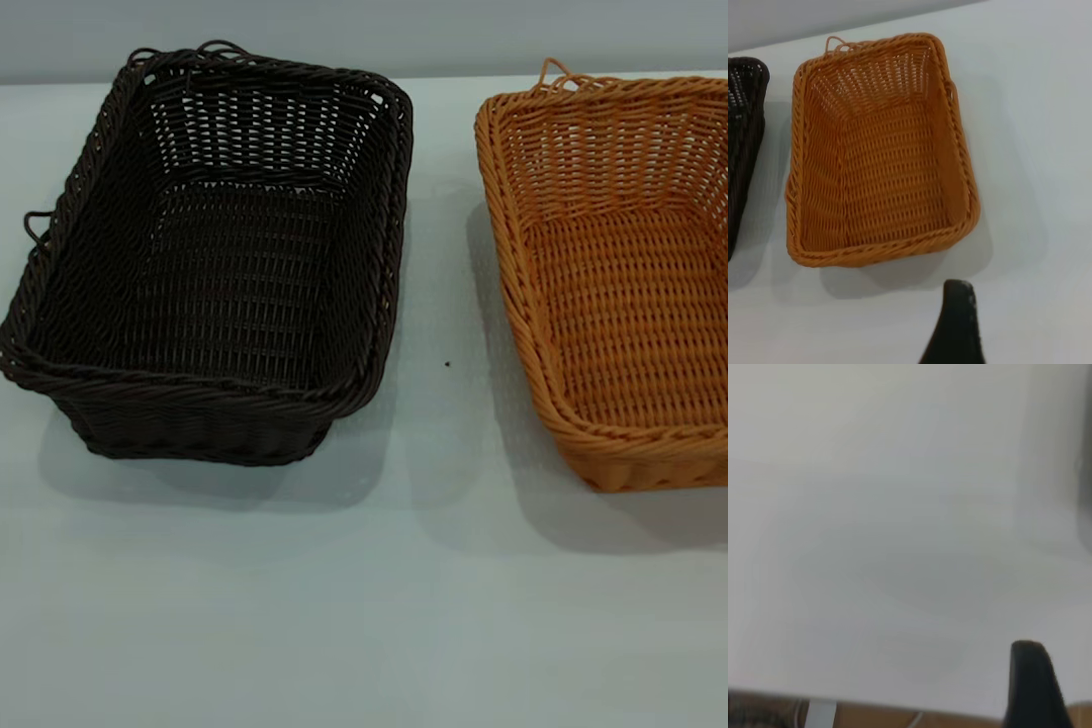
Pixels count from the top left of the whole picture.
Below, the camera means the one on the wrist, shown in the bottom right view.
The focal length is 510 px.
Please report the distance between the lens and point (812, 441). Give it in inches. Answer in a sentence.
Point (812, 441) sits about 22.4 inches away.
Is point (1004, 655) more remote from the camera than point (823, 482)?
no
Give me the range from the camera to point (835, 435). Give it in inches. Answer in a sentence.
It's 22.6 inches away.
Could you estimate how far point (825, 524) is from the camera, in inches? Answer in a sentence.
The camera is 20.7 inches from point (825, 524).
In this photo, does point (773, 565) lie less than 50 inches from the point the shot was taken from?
yes
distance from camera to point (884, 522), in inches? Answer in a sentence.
I'd say 20.8 inches.
